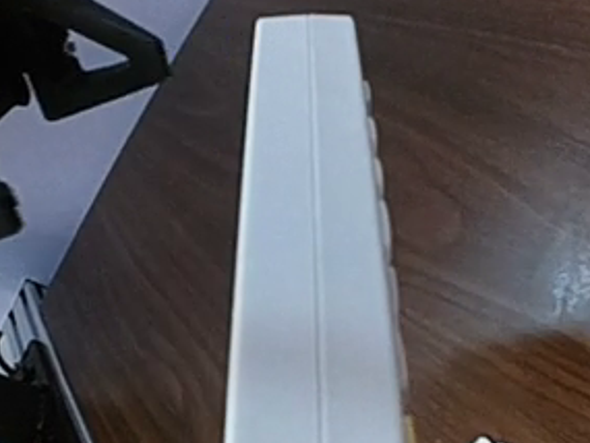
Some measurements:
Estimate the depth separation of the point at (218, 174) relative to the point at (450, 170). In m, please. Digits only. 0.170
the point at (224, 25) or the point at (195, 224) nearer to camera point at (195, 224)
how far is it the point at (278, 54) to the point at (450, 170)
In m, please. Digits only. 0.242
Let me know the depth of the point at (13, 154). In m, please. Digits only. 0.677
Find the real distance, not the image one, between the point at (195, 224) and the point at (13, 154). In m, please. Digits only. 0.278
